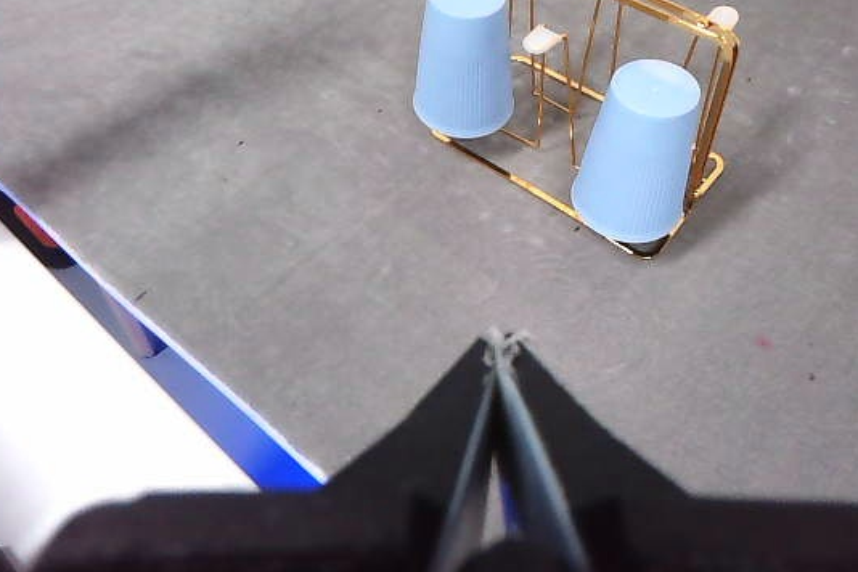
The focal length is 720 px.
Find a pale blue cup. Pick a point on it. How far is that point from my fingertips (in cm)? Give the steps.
Where the fingertips would meet: at (503, 354), depth: about 13.4 cm
Pale blue cup: at (629, 188), depth: about 47.5 cm
Ahead = object depth - fingertip depth = 47.5 - 13.4 = 34.1 cm
Right of the fingertips: about 8.2 cm
Down from the fingertips: about -4.3 cm
Total distance = sqrt(ahead^2 + right^2 + down^2) = sqrt(34.1^2 + 8.2^2 + (-4.3)^2) = 35.3 cm
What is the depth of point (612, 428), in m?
0.47
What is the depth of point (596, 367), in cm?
49.5
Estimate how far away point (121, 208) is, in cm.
57.6
